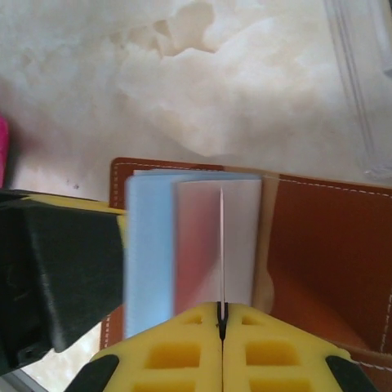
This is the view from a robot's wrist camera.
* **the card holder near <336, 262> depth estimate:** 12.7 cm
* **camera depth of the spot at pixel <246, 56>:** 15.6 cm
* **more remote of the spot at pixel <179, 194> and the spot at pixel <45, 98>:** The spot at pixel <45, 98>
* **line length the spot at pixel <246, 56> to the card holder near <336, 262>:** 10.5 cm
